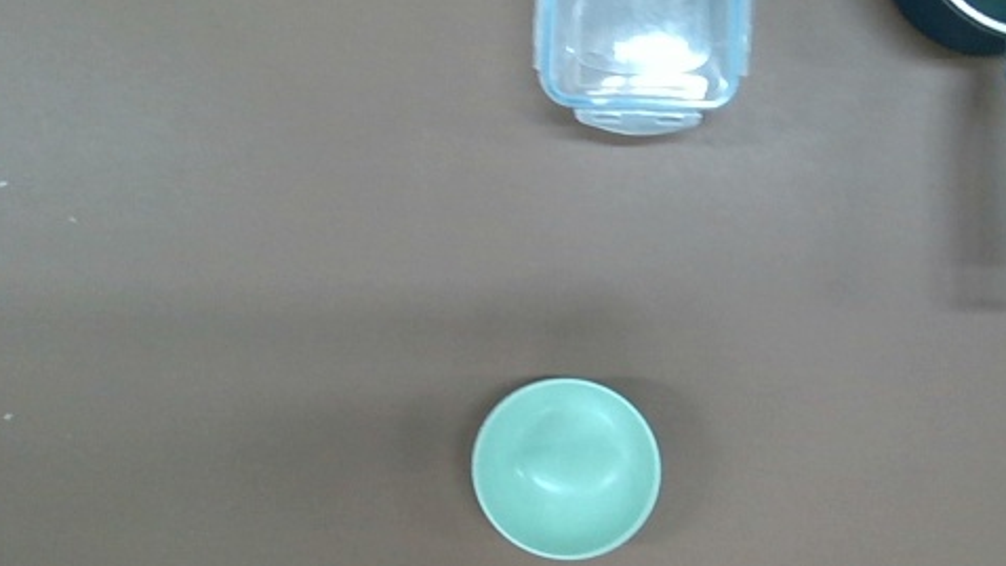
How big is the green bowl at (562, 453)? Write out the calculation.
True size ≈ 13.7 cm
Opposite edges: (474, 469), (659, 469)
Size in the image = 659 − 474 = 185 px
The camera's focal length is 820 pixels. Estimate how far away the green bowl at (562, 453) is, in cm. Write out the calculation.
Depth = focal length × true size ÷ size in the image = 820 × 13.7 ÷ 185 = 60.7 cm
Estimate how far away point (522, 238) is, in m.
0.621
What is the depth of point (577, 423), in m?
0.632
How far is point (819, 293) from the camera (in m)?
0.620
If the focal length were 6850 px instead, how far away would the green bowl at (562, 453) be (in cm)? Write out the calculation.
Depth = focal length × true size ÷ size in the image = 6850 × 13.7 ÷ 185 = 507.3 cm
